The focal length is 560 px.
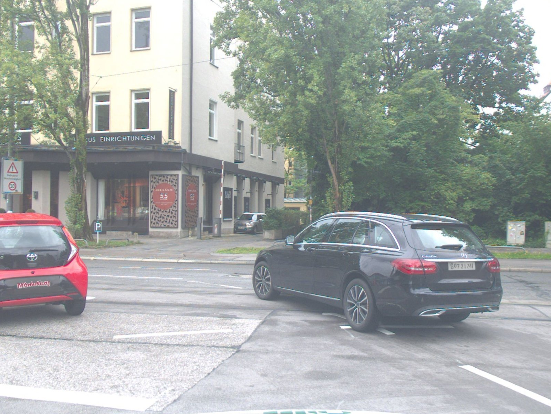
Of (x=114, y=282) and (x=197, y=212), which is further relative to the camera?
(x=197, y=212)

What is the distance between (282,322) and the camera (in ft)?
25.3

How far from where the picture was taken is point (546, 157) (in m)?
25.2

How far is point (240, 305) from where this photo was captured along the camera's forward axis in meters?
9.02

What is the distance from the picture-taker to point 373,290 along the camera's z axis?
7.03m

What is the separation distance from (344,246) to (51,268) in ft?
13.2

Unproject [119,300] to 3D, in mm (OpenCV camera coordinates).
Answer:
(-2682, 1524, 9573)

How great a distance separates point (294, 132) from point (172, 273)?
9065 millimetres

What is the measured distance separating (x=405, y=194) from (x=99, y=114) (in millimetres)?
18242

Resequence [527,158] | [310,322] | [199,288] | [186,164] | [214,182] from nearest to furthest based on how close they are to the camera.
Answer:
[310,322] < [199,288] < [527,158] < [186,164] < [214,182]

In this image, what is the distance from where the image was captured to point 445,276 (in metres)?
6.08

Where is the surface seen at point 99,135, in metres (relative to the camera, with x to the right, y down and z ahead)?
(-9.67, -3.74, 30.60)

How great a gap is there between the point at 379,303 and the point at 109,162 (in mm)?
25776

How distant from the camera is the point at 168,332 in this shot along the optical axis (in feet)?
23.3

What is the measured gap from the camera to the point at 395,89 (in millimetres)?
33678

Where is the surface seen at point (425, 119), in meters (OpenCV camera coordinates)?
(7.15, -3.94, 26.38)

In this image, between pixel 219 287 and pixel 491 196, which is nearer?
pixel 219 287

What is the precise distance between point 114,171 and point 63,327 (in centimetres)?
2496

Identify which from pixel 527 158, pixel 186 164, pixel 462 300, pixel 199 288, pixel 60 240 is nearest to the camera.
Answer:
pixel 462 300

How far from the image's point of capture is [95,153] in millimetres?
30432

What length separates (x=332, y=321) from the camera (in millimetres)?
7837

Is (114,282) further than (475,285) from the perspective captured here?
Yes

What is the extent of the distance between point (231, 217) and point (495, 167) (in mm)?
16877
